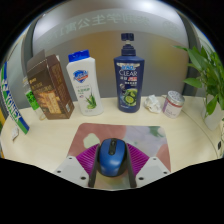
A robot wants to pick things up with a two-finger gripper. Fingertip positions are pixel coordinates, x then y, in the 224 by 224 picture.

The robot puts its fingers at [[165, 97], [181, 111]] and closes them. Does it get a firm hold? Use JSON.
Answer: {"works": true}

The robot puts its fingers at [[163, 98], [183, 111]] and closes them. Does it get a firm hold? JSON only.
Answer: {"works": true}

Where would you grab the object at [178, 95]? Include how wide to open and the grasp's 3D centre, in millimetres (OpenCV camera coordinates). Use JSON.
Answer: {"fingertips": [[163, 98], [184, 109]], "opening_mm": 90, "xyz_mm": [212, -28, 244]}

